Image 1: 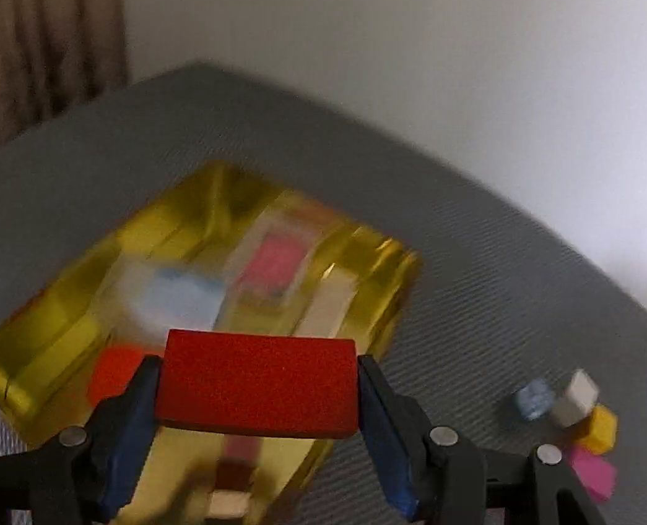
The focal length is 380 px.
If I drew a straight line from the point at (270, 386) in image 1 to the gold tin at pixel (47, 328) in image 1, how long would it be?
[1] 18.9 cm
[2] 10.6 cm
[1] 18.9 cm
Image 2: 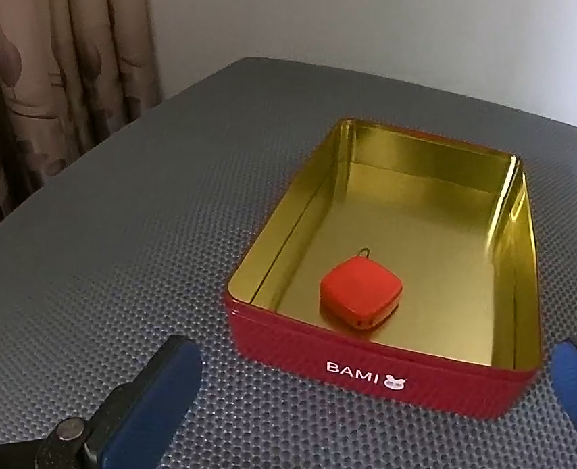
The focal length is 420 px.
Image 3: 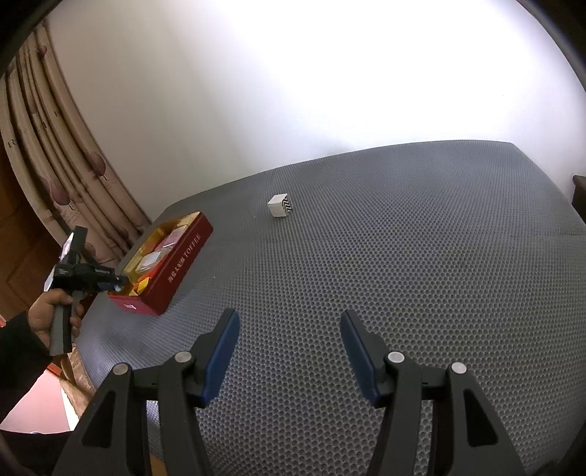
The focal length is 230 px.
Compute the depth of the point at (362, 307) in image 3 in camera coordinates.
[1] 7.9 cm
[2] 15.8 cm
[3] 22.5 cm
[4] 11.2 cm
[3] 22.5 cm
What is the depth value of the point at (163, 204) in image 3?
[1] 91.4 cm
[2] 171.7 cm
[1] 91.4 cm
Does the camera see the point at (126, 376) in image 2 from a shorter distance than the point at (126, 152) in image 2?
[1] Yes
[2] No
[1] Yes
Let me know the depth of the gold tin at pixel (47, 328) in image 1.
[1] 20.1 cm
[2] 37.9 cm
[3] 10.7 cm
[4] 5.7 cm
[1] 20.1 cm
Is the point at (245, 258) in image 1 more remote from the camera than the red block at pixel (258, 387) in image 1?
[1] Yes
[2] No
[1] Yes
